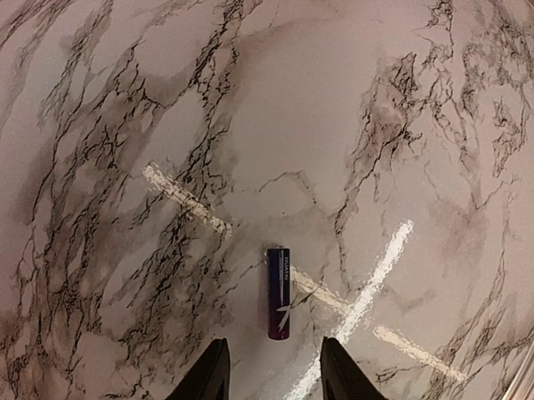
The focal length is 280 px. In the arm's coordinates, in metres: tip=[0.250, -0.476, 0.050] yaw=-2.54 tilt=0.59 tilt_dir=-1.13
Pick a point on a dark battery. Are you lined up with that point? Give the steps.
Dark battery: pixel (279, 292)
Where the gripper would land: (268, 330)
Offset right in the picture ≈ 0.006 m
Offset up in the picture ≈ 0.019 m
Picture right, in the arm's axes = (cos(yaw), sin(yaw)) = (cos(-2.54), sin(-2.54)) = (-0.824, -0.566)
Picture up, in the arm's axes = (-sin(yaw), cos(yaw)) = (0.566, -0.824)
Move = offset right · picture right + offset up · picture up = 0.006 · (-0.824, -0.566) + 0.019 · (0.566, -0.824) = (0.006, -0.019) m
New position = tip + move = (0.250, -0.476) + (0.006, -0.019) = (0.256, -0.495) m
Length of the move = √(0.006² + (-0.019)²) = 0.01992 m
Lined up (within 0.02 m)? 0.01992 < 0.02, so yes
